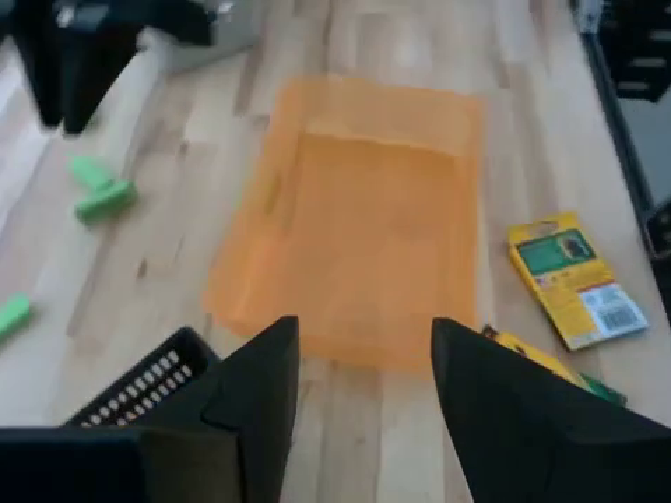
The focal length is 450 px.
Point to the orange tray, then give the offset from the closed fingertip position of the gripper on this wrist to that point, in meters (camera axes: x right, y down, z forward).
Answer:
(362,225), offset (0.017, -0.044, 0.309)

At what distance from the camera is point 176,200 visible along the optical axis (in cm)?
43.3

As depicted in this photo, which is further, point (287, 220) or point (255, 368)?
point (287, 220)

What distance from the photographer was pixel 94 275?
1.278 feet

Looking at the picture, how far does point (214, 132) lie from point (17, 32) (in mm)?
214

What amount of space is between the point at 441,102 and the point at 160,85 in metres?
0.320

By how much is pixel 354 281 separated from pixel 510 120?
0.849ft

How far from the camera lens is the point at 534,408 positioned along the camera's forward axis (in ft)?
0.210

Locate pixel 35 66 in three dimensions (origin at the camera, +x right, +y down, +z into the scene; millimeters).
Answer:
(-197, -121, 290)

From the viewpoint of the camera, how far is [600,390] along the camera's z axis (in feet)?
1.107

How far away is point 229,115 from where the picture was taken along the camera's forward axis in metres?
0.493

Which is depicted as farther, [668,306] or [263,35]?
[263,35]

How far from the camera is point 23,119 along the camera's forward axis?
0.488 m

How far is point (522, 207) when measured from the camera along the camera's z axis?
16.97 inches

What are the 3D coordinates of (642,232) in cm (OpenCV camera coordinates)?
(27.8, -1.7, 41.5)

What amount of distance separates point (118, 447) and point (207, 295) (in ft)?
1.176

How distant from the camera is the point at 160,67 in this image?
1.751 ft

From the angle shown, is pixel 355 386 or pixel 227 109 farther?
pixel 227 109
